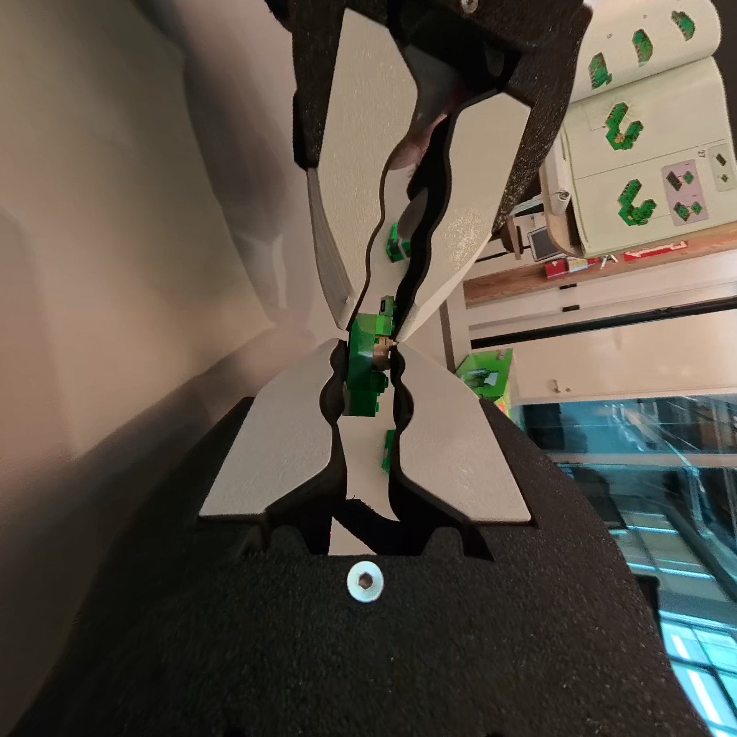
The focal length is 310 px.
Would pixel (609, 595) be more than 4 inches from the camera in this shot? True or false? false
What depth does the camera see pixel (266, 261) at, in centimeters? 16.1 centimeters or so.
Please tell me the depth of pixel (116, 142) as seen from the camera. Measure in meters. Pixel (116, 142) sits about 0.106 meters away.
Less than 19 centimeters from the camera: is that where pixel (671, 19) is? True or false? false
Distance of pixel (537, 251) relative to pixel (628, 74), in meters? I'd say 2.624 meters.
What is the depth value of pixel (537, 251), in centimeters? Roughly 262.8 centimeters.
